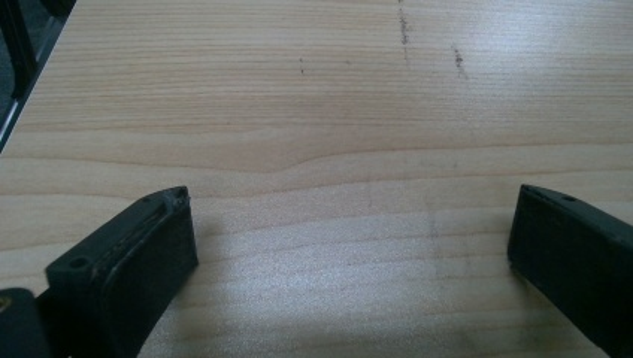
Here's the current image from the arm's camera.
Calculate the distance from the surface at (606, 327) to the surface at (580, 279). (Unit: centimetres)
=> 1.0 centimetres
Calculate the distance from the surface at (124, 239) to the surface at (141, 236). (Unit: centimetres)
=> 0.4 centimetres
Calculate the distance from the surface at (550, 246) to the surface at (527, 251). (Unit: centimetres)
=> 0.9 centimetres
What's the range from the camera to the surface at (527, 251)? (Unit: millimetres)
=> 88 millimetres
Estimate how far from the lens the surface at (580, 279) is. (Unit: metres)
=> 0.072 metres
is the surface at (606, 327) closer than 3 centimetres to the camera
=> no
